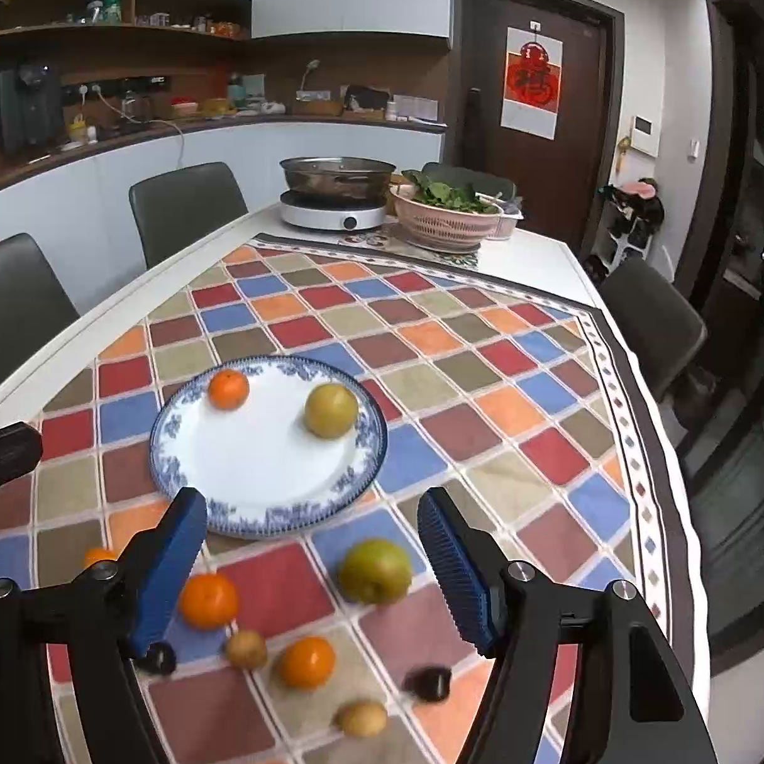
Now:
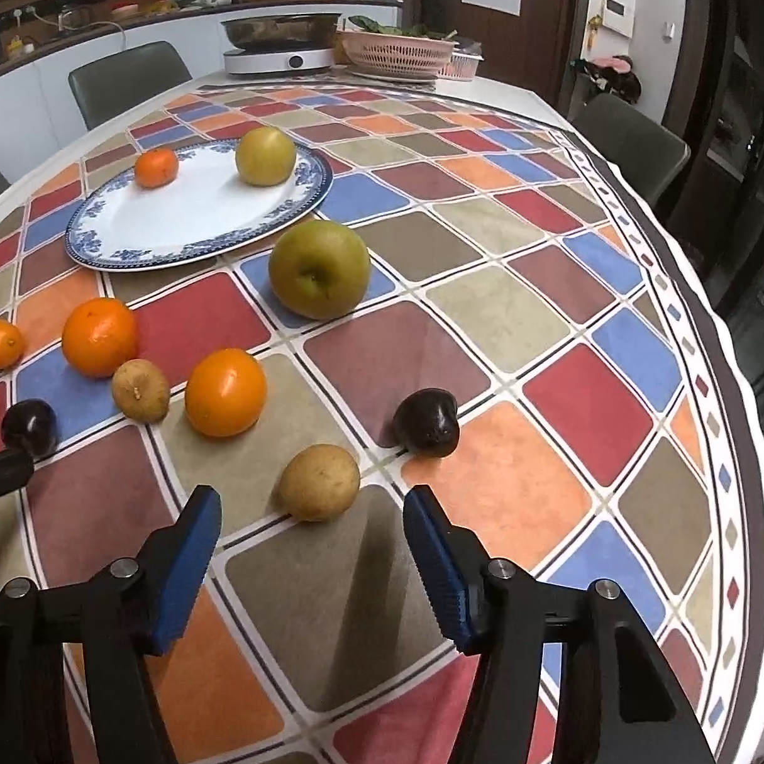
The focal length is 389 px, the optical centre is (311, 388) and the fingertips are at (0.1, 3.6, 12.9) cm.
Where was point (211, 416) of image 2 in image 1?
[299, 676]
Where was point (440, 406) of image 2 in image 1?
[440, 679]
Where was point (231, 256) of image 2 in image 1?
[304, 530]
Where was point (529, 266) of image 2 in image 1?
[532, 534]
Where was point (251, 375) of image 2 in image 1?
[326, 653]
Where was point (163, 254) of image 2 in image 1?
[249, 520]
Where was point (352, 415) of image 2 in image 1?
[385, 673]
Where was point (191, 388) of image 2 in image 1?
[287, 658]
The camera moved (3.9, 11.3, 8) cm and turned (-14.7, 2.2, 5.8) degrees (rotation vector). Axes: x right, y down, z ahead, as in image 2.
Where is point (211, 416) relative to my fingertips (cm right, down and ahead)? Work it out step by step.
Same point in image 1: (299, 676)
Lens distortion: too large to triangulate
Depth ≈ 14.1 cm
Right of the camera = (x − centre x) × depth ÷ focal length = (211 − 311) × 14.1 ÷ 389 = -3.6 cm
Down from the camera = (y − centre y) × depth ÷ focal length = (416 − 388) × 14.1 ÷ 389 = 1.0 cm
From the fingertips = (right, down, depth) − fingertips = (-3.6, 1.0, 14.1) − (0.1, 3.6, 12.9) = (-3.7, -2.6, 1.2) cm
Is that point where the fingertips would close? no
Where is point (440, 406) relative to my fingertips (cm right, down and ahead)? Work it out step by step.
Same point in image 1: (440, 679)
Lens distortion: too large to triangulate
Depth ≈ 13.9 cm
Right of the camera ≈ 4.8 cm
Down from the camera ≈ 0.7 cm
From the fingertips = (right, down, depth) − fingertips = (4.8, 0.7, 13.9) − (0.1, 3.6, 12.9) = (4.7, -2.9, 1.0) cm
Is that point where the fingertips would close? no
